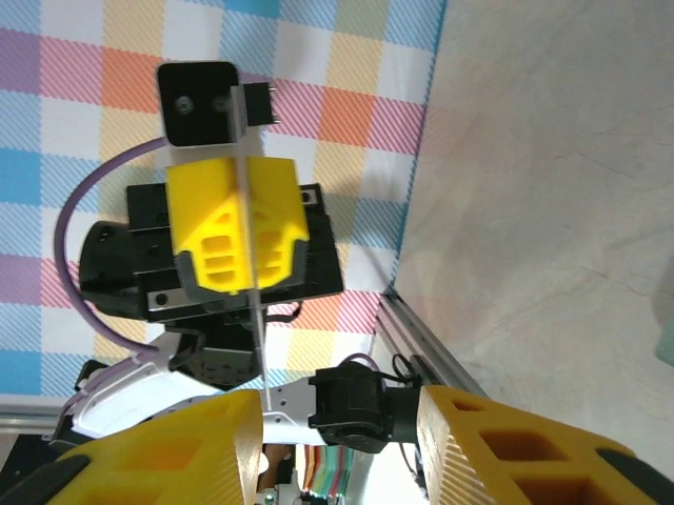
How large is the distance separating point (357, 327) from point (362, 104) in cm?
41.0

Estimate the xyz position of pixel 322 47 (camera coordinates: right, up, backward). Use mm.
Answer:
(-15, 339, -677)

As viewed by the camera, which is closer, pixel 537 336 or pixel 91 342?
pixel 537 336

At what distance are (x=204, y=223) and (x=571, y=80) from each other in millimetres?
331

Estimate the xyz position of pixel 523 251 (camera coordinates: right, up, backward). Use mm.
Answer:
(171, 2, -368)

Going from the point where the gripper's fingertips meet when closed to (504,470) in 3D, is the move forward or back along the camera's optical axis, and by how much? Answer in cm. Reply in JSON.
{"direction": "back", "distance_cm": 3.4}

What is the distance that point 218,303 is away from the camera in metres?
0.20

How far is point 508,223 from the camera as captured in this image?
397 mm

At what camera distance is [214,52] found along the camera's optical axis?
0.65 m

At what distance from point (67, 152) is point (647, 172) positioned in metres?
0.75

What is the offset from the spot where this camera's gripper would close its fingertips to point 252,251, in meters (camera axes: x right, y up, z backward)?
(-0.031, 0.036, -0.063)

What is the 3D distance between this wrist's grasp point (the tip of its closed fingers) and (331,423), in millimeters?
366

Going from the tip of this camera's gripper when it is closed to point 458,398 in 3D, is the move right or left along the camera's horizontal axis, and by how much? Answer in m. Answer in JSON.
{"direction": "right", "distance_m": 0.024}

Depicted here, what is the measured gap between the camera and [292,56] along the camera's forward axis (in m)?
0.67

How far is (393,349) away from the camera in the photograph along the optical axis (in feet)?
2.21

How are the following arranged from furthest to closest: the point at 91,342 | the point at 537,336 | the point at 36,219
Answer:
the point at 91,342
the point at 36,219
the point at 537,336

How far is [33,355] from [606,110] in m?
0.90

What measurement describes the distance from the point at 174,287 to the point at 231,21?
589 mm

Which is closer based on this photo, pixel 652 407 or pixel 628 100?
pixel 652 407

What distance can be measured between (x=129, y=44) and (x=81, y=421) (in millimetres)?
547

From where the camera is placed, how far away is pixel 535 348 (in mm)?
338

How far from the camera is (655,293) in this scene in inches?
9.49

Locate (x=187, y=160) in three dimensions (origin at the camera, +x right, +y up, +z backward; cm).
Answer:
(-7.4, 4.8, -21.3)

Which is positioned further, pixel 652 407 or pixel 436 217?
pixel 436 217

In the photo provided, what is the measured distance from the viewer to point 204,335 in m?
0.30

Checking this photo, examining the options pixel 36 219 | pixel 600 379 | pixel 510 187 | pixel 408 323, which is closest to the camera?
pixel 600 379

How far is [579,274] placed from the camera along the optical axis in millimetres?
300
